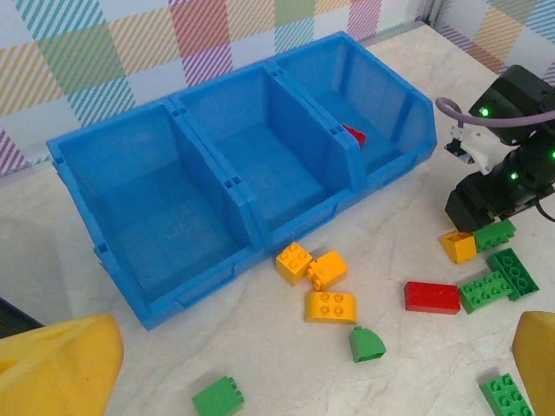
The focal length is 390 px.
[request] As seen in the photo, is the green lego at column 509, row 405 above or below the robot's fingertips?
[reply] Below
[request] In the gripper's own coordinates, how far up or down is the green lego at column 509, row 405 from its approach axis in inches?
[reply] Down by 12.8 inches
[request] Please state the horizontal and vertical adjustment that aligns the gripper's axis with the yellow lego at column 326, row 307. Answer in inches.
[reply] Right by 0.6 inches, then down by 10.2 inches
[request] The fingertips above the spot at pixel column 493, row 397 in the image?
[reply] Yes
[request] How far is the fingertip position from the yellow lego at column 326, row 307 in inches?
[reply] 15.2 inches
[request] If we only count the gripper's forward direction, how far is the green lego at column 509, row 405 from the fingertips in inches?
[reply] 8.1 inches
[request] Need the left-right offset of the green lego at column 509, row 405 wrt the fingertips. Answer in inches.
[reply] Right by 8.3 inches
